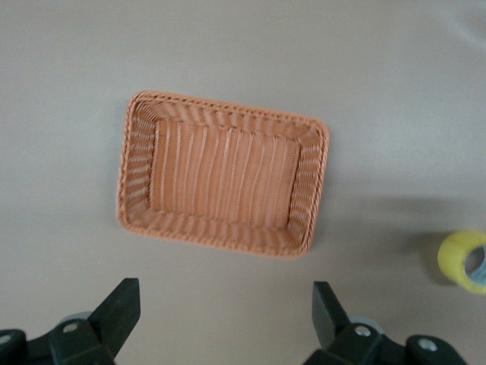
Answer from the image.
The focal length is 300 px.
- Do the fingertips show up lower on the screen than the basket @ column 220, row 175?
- yes
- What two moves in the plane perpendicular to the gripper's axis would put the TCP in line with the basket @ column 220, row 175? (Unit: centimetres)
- left by 3.7 centimetres, up by 4.7 centimetres
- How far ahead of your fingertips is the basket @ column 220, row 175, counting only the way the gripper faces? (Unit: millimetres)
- 398 millimetres
